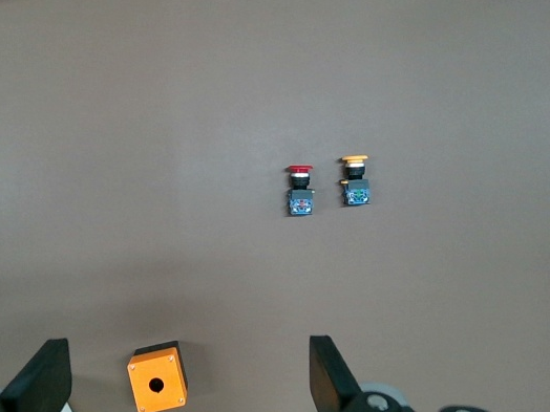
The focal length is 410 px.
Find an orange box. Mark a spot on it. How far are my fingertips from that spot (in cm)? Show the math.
Where the fingertips would meet: pixel (189, 344), depth ≈ 16.4 cm
Orange box: pixel (156, 373), depth ≈ 59.7 cm
Ahead = object depth − fingertip depth = 59.7 − 16.4 = 43.3 cm
Right of the fingertips ≈ -7.7 cm
Down from the fingertips ≈ 20.2 cm
Total distance = √(ahead² + right² + down²) = √(43.3² + (-7.7)² + 20.2²) = 48.4 cm
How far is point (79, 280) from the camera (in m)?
0.655
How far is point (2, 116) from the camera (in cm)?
65.2
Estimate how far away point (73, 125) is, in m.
0.653
